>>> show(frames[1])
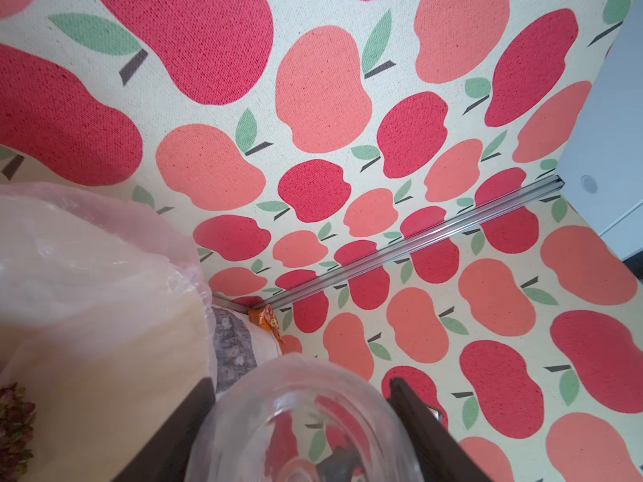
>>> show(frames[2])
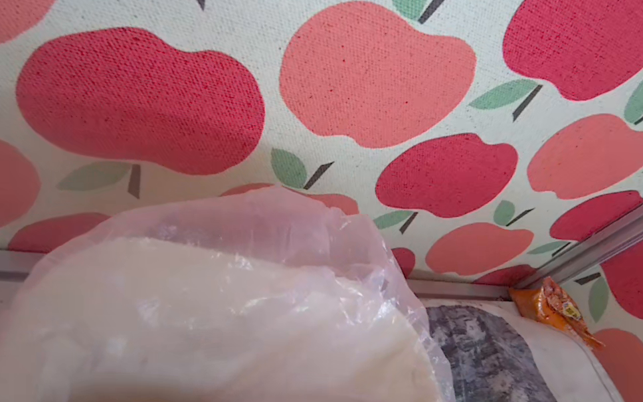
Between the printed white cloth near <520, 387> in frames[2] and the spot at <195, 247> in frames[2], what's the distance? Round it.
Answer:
They're about 0.46 meters apart.
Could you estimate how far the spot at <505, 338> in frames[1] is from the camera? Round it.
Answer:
The depth is 0.68 meters.
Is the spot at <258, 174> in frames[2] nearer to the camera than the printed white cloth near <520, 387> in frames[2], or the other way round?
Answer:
That's the spot at <258, 174> in frames[2].
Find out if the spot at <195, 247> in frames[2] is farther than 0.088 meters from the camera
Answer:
yes
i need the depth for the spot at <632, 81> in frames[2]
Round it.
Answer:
About 0.46 meters from the camera.
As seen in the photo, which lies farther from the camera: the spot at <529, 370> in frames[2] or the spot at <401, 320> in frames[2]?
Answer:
The spot at <529, 370> in frames[2], by depth.
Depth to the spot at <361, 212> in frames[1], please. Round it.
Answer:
Estimated at 0.66 meters.
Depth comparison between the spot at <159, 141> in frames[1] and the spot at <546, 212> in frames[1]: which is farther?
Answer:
The spot at <546, 212> in frames[1] is the more distant one.
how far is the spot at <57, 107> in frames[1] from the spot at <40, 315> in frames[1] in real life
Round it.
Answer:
roughly 0.21 meters
